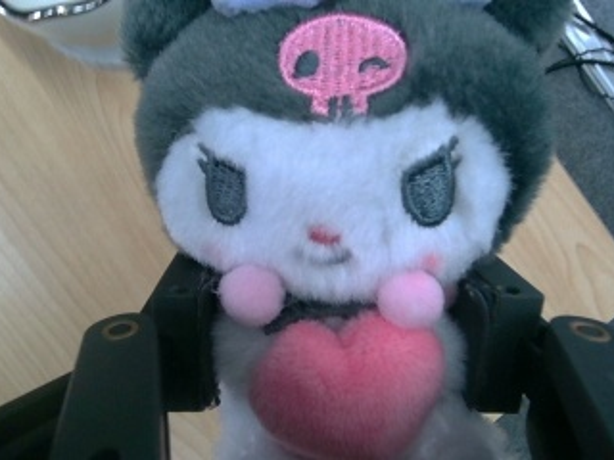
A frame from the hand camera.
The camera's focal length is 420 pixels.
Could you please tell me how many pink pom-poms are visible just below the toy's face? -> There are two pink pom-poms.
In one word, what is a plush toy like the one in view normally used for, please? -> Cuddling
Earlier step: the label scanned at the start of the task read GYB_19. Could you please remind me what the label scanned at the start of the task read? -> It read GYB_19.
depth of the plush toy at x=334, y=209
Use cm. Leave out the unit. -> 7
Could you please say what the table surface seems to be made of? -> The table surface seems to be made of wood or a wood-look laminate.
